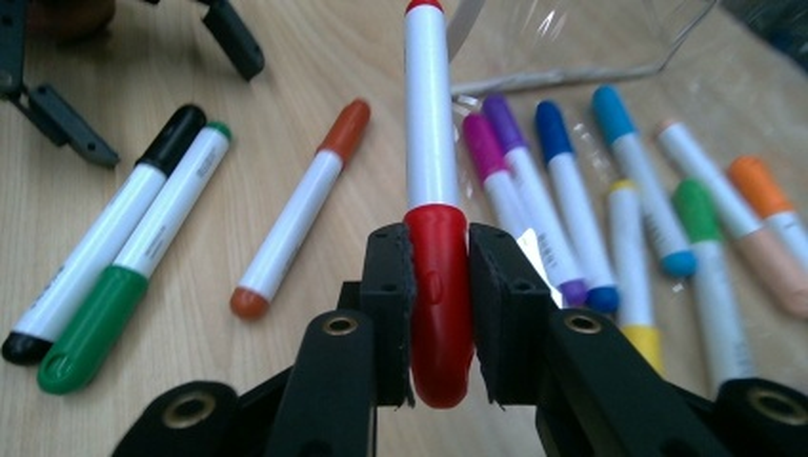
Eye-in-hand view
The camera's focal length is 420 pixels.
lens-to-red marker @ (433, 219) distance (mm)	111
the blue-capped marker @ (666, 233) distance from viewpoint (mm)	213
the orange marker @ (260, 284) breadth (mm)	14
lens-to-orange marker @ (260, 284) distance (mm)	169
